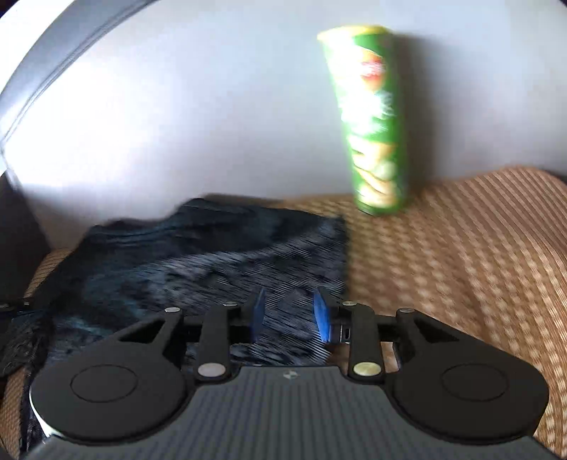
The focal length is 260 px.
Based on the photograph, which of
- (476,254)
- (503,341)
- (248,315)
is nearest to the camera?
(248,315)

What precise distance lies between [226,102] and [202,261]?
0.200 meters

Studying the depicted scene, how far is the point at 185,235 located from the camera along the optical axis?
32.3cm

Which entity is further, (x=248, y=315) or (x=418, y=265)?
(x=418, y=265)

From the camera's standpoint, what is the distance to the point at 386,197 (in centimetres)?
27.8

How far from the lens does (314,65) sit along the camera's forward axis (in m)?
0.264

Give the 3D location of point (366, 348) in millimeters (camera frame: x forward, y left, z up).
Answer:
(68, -22, -31)

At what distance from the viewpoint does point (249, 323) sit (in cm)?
8.9

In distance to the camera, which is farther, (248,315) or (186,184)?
(186,184)

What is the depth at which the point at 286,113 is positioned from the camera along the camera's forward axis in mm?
307

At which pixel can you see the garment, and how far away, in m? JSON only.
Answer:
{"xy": [198, 255], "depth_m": 0.292}

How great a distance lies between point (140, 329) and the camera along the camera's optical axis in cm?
7.4

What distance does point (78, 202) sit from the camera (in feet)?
1.261

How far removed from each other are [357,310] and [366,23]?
320 millimetres

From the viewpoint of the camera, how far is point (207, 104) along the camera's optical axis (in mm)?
298

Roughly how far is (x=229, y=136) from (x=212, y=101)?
5.5 centimetres

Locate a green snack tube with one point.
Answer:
(372, 120)

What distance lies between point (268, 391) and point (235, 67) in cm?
33.0

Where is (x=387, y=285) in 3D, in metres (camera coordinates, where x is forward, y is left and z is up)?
(0.226, -0.089, -0.041)
